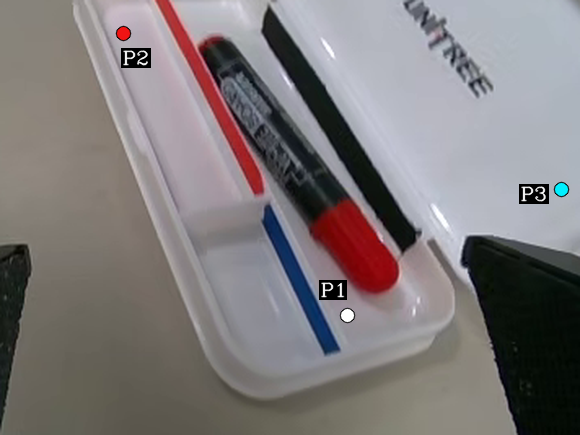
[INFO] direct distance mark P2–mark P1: 6.5 inches
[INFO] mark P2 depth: 11.5 inches
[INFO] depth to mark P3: 9.7 inches
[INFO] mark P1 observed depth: 9.4 inches
